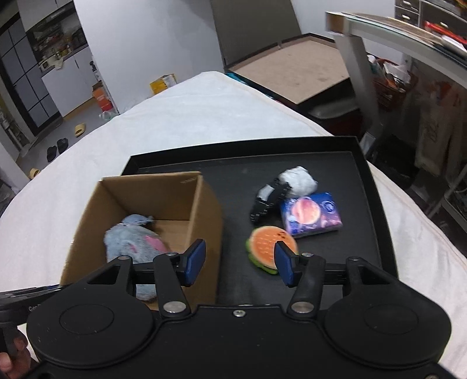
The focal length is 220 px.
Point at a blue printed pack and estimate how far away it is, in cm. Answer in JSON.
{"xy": [310, 214], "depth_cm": 25.1}
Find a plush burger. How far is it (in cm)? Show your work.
Location: (267, 245)
Edges: (253, 264), (286, 231)
Size in the image = √((286 - 253)² + (264 - 231)²) = 47 px
True size ≈ 5.1 cm
Depth = focal length · true size / size in the image = 220 · 5.1 / 47 = 23.9 cm
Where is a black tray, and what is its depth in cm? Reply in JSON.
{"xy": [335, 233], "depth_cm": 25.2}
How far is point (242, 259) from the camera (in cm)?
25.3
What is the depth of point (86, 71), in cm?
172.3
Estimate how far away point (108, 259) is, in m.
0.204
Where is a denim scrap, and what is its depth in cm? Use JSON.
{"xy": [137, 219], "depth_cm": 25.5}
